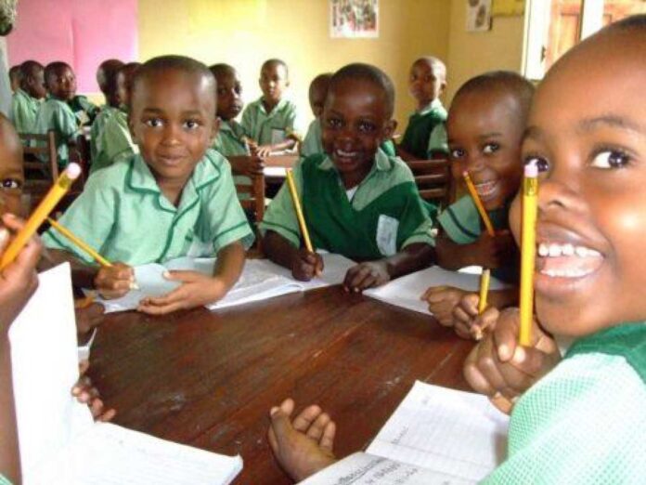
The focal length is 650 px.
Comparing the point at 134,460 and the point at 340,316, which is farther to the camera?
the point at 340,316

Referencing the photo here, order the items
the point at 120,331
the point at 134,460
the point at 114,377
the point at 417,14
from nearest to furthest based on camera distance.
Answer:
the point at 134,460 → the point at 114,377 → the point at 120,331 → the point at 417,14

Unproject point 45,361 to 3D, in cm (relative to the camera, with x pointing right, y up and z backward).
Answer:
(-29, -13, -69)

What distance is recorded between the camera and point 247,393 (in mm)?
793

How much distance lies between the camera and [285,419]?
2.31ft

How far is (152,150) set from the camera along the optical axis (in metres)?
1.40

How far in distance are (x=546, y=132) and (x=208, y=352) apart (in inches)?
22.7

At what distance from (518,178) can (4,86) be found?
139cm

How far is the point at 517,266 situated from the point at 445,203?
123cm

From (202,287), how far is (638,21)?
2.60 feet

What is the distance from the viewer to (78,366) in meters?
0.76

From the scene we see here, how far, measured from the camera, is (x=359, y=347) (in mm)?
954

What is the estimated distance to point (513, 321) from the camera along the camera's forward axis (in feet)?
2.24

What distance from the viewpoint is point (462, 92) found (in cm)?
147

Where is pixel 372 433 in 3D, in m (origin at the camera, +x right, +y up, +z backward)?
(0.05, -0.21, -0.71)

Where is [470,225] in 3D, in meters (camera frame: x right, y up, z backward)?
(0.35, 0.04, -1.54)

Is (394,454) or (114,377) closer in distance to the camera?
(394,454)

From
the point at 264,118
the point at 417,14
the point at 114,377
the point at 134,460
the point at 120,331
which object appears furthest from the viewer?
the point at 417,14

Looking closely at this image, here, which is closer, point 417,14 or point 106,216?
point 106,216

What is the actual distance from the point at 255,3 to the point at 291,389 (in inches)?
204

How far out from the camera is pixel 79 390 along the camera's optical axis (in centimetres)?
72

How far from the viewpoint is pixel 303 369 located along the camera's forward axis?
0.87m

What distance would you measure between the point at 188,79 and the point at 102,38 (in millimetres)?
4412
